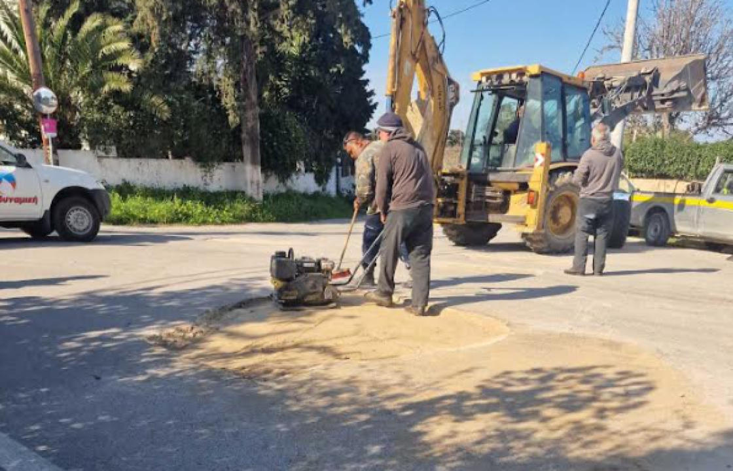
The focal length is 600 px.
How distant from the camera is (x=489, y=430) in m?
3.34

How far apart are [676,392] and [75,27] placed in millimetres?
20368

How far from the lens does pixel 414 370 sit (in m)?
4.26

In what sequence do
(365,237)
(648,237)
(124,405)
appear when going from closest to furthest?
(124,405) < (365,237) < (648,237)

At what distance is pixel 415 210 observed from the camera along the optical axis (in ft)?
18.8

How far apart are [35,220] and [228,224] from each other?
7875mm

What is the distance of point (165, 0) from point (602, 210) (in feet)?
42.7

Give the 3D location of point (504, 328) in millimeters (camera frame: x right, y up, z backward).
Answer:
(1247, -844, -5434)

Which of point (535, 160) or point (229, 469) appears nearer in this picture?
point (229, 469)

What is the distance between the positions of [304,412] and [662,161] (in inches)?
994

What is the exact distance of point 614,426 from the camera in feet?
11.1

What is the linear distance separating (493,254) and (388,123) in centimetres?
535

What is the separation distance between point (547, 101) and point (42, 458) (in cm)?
961

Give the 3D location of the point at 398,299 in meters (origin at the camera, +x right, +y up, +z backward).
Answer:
(0.34, -0.68, -6.35)

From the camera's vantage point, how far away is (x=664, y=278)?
8.63m

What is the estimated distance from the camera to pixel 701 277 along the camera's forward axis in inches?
352

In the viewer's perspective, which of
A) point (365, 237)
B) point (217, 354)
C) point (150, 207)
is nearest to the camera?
point (217, 354)

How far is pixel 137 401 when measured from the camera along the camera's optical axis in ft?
12.3

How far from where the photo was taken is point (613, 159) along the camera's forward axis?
8.26 m

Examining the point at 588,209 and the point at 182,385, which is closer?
the point at 182,385

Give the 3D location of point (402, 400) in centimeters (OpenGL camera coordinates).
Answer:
(22, -103, -373)

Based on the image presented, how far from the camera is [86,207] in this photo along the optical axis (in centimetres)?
1073

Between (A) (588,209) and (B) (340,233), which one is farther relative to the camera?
(B) (340,233)
